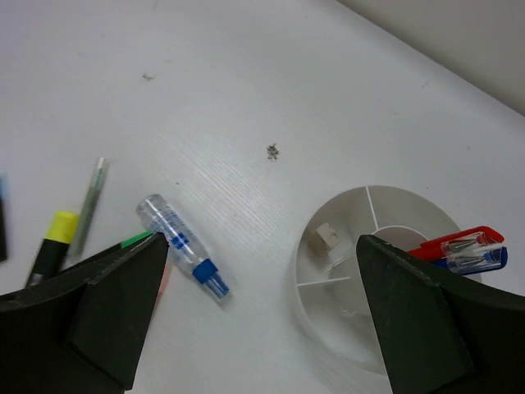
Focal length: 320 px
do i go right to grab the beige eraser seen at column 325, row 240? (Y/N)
Y

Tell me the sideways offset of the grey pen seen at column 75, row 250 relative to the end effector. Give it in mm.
195 millimeters to the left

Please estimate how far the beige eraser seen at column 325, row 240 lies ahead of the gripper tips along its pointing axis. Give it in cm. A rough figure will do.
7 centimeters

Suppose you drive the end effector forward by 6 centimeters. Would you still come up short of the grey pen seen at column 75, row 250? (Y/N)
Y

